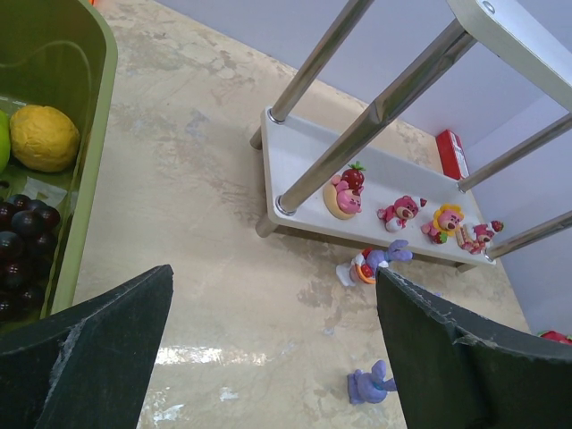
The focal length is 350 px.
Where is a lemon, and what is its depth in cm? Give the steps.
Position in the image: (45, 136)
Edge pixels: (44, 106), (44, 172)
Span in pixels = 172 - 106 = 66 px
True span ~ 6.1 cm
Distance from the camera = focal length * true span / span in pixels = 350 * 6.1 / 66 = 32.3 cm
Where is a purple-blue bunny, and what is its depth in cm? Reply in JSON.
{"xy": [366, 386], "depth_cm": 40.7}
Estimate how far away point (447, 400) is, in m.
0.08
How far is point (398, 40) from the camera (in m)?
0.72
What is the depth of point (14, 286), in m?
0.26
